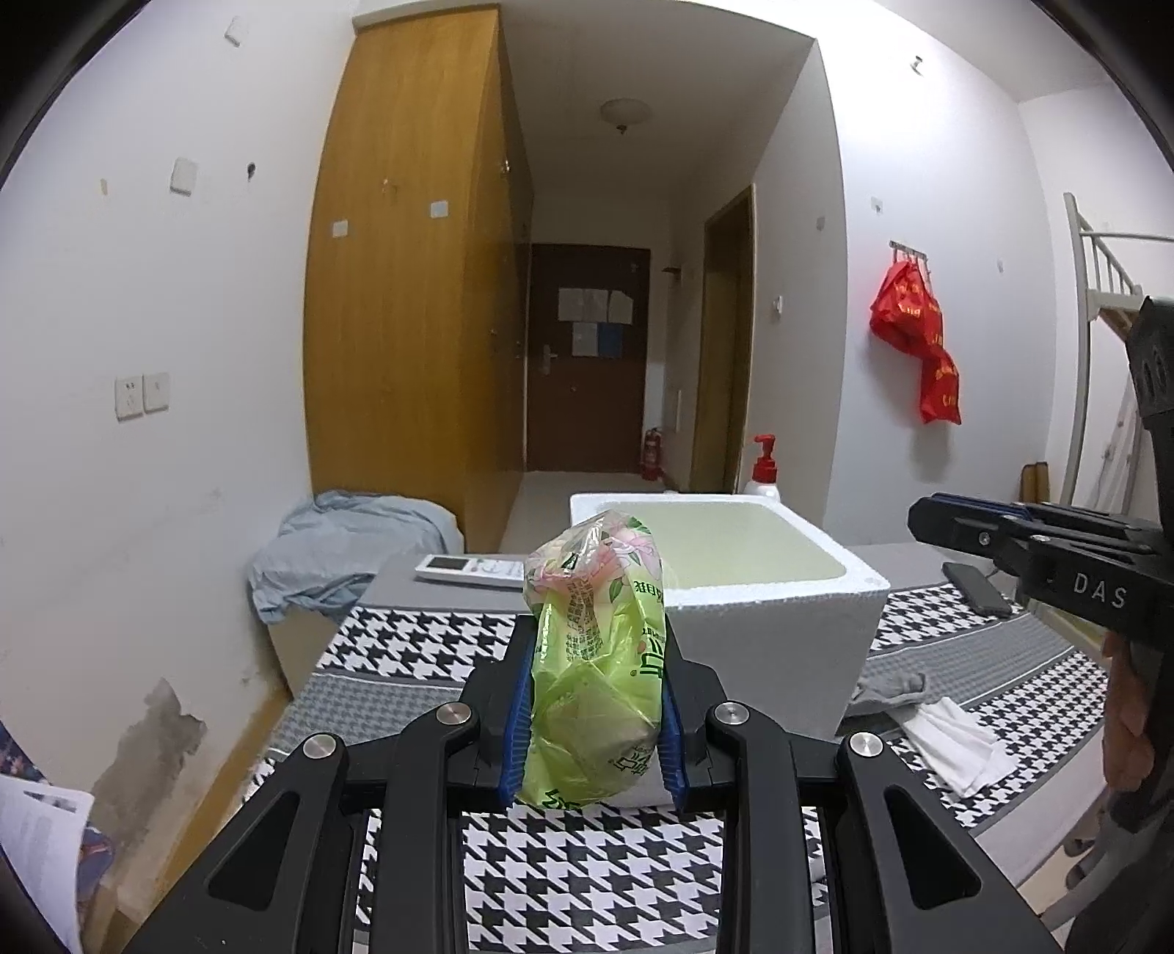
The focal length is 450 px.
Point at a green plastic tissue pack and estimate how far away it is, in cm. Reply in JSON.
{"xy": [593, 584], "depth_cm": 11.0}
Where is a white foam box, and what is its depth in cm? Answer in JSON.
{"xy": [768, 601], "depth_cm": 20.1}
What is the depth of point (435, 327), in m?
1.298
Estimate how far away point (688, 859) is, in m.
0.209
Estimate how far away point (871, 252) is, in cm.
116.7
